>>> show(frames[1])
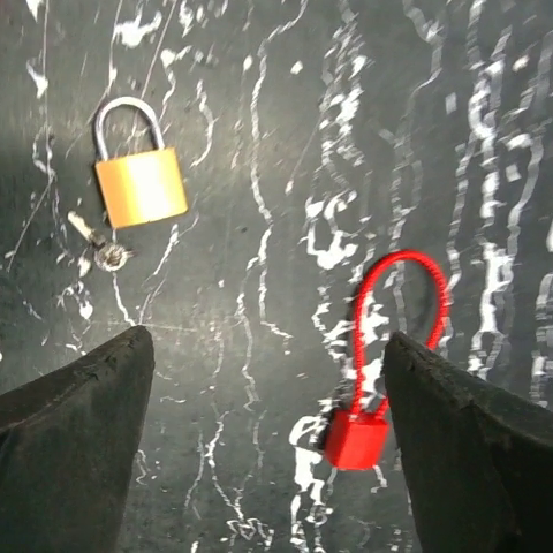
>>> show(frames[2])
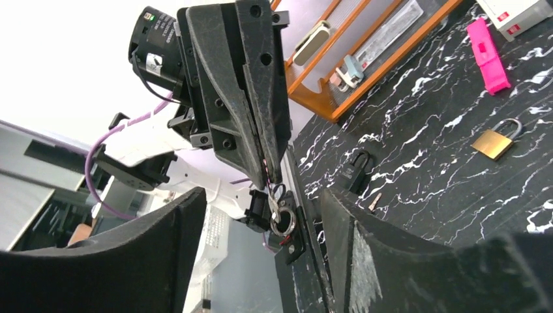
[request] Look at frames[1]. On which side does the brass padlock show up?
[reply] Left
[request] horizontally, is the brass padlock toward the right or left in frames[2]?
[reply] Right
